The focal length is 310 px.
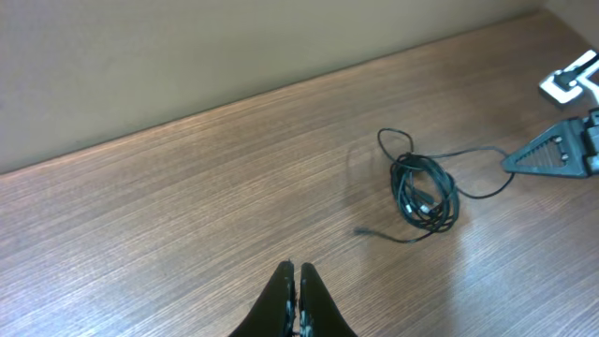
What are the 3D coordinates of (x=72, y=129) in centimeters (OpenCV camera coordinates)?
(-29.7, -5.2, 39.2)

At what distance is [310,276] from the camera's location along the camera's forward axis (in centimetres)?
8.1

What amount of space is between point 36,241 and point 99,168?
108 mm

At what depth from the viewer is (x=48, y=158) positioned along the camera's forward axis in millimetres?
405

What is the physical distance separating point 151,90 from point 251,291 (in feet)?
0.956

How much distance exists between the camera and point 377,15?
1.638 feet

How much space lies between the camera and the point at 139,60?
1.175 feet

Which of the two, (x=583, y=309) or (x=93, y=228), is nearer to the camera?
(x=93, y=228)

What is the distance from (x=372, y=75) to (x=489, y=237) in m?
0.334

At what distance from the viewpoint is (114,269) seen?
35.6 cm

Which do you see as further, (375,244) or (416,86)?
(416,86)

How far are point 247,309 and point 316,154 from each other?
9.27 inches

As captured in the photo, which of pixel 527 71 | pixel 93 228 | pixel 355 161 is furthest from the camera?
pixel 527 71

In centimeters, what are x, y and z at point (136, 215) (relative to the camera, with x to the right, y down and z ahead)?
(-21.0, 6.0, 38.7)

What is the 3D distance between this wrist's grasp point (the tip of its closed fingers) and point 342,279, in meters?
0.318

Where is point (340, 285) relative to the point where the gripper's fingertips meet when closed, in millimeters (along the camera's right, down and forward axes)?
(52, 115, 290)

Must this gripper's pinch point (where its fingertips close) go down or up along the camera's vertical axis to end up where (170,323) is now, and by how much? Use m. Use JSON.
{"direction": "down", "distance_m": 0.140}

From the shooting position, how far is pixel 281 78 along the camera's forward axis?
20.18 inches

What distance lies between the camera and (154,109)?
0.434 m

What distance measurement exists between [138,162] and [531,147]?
50.8 centimetres

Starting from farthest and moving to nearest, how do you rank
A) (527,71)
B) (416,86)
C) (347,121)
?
(527,71) → (416,86) → (347,121)

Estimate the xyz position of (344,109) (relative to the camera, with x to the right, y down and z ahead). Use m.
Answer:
(0.076, -0.101, 0.517)

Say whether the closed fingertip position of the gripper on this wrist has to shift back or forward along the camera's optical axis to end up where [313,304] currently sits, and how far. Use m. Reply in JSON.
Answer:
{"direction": "back", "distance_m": 0.030}

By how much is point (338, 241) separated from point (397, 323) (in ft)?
0.402

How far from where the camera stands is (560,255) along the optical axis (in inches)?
17.79

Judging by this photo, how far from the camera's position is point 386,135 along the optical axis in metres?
0.506
